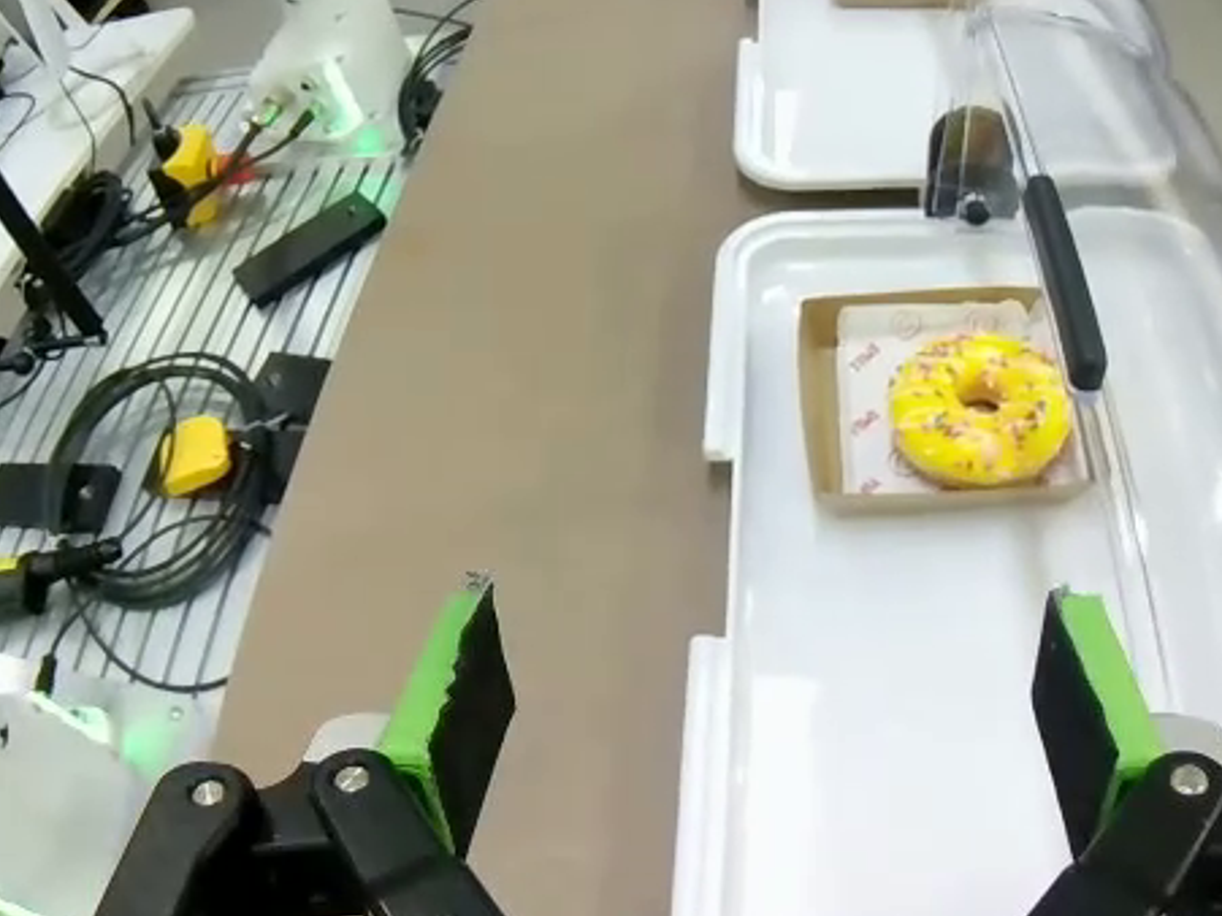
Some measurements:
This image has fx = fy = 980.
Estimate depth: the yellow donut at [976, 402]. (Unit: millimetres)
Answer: 499
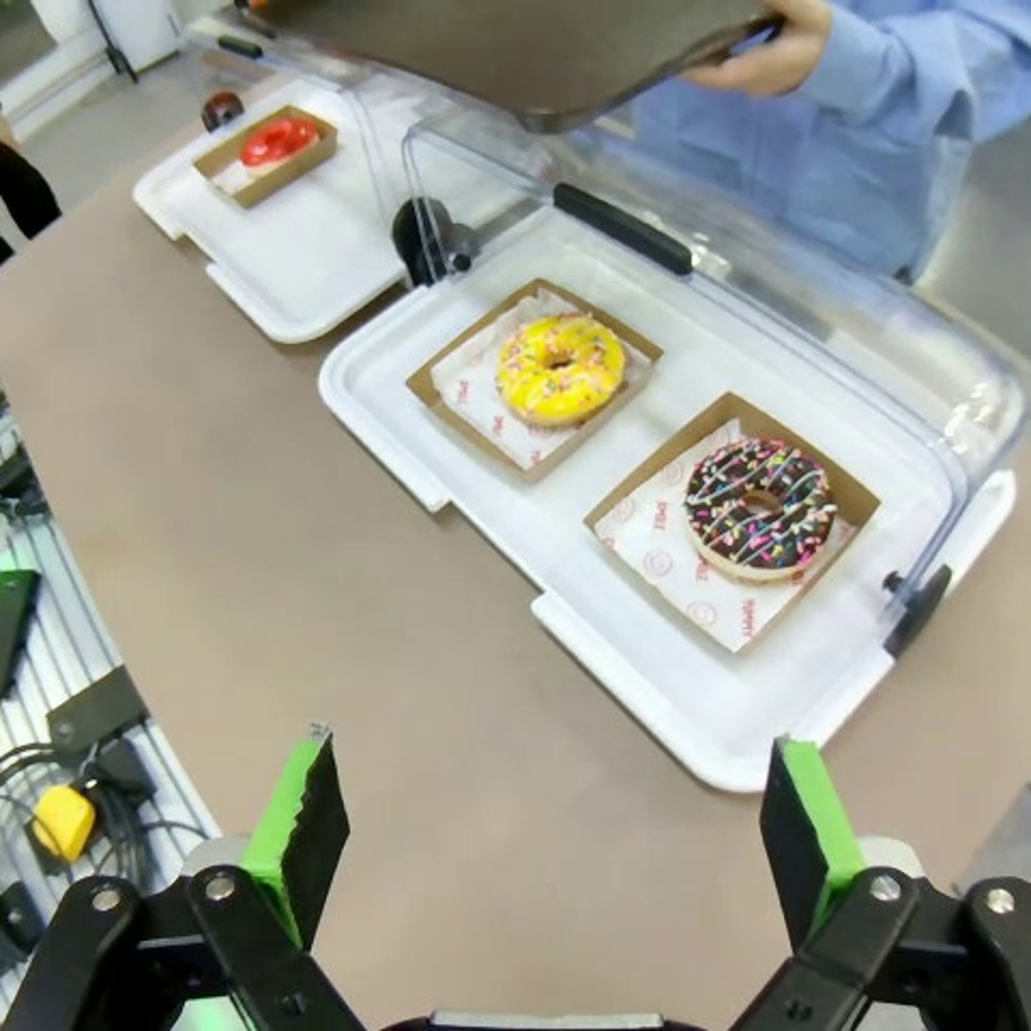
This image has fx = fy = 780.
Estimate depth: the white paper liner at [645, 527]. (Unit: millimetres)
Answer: 500
